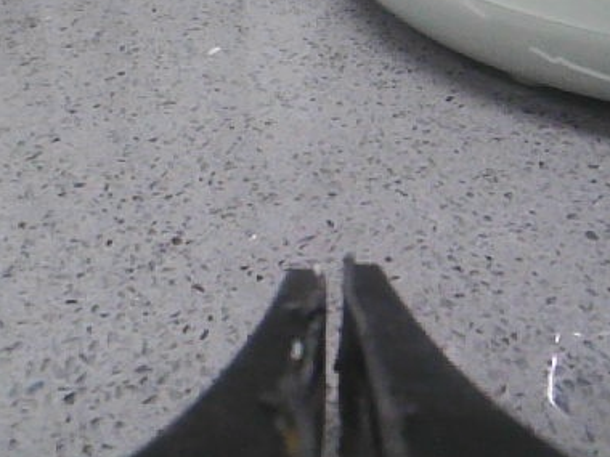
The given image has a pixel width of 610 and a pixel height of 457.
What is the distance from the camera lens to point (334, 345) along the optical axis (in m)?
0.107

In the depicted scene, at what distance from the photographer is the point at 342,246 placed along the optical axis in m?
0.203

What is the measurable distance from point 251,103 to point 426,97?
5.8 centimetres

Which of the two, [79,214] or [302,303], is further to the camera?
[79,214]

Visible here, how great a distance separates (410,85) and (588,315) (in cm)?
10.7

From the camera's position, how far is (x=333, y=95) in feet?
0.843

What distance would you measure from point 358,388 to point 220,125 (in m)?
0.159

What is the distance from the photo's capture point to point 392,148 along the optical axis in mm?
236

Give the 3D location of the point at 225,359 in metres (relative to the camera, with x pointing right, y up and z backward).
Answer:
(-0.017, -0.028, -0.175)

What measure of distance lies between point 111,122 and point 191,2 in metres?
0.088

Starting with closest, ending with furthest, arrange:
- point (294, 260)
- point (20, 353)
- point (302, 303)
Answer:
point (302, 303), point (20, 353), point (294, 260)

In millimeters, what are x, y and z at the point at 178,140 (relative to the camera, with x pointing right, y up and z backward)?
(-37, 26, -234)

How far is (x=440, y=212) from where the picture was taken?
214 millimetres

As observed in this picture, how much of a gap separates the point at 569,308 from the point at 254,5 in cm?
17.9

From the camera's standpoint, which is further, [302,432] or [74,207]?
[74,207]

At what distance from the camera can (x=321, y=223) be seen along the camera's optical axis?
209mm

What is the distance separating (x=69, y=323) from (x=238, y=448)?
12.1 centimetres

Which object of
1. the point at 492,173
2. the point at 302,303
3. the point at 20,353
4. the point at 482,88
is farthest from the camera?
the point at 482,88

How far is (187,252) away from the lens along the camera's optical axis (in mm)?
199

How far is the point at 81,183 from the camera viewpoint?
21.8cm

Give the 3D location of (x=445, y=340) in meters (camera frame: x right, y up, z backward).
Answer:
(0.032, -0.025, -0.181)

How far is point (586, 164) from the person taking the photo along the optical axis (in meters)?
0.233

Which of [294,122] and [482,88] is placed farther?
[482,88]
